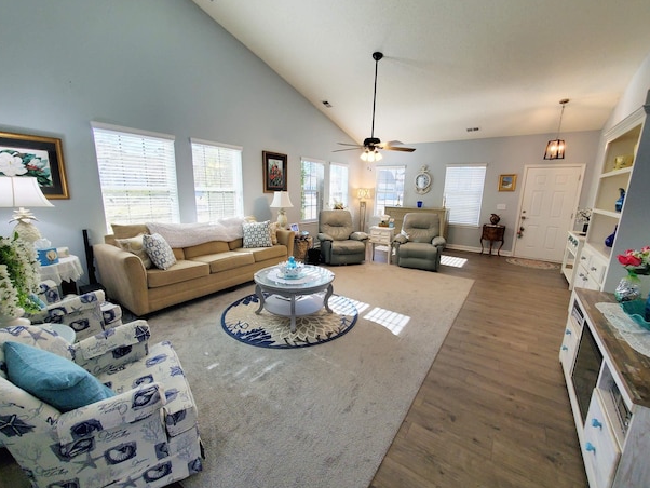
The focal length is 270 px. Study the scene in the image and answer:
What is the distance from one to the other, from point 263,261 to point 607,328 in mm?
3678

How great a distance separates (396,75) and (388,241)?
2820 millimetres

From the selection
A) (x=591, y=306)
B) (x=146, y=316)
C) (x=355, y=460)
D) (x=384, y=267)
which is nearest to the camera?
(x=355, y=460)

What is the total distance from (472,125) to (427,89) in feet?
5.76

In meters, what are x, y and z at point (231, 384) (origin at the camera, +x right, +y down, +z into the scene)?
(-0.68, 1.03, 2.00)

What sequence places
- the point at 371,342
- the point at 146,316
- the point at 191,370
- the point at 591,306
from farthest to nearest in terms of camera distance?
the point at 146,316
the point at 371,342
the point at 191,370
the point at 591,306

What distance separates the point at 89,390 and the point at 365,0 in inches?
158

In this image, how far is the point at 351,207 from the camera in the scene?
750cm

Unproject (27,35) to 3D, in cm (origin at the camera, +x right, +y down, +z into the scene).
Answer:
(-275, -193, 263)

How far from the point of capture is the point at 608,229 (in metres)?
3.21

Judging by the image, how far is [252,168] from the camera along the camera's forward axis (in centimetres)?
478

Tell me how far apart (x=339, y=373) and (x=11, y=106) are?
381cm

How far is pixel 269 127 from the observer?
16.2 ft

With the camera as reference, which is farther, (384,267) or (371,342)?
(384,267)

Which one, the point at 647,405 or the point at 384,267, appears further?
the point at 384,267

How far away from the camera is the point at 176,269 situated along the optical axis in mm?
3162

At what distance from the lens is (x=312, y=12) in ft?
11.0

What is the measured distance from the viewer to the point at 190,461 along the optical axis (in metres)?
1.33

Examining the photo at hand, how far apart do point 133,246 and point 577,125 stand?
7.44 m

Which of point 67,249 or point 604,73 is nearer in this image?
point 67,249

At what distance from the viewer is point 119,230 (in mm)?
3265

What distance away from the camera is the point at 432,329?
280 centimetres

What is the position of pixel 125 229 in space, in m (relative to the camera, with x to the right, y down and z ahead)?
(-2.35, -0.17, 3.30)
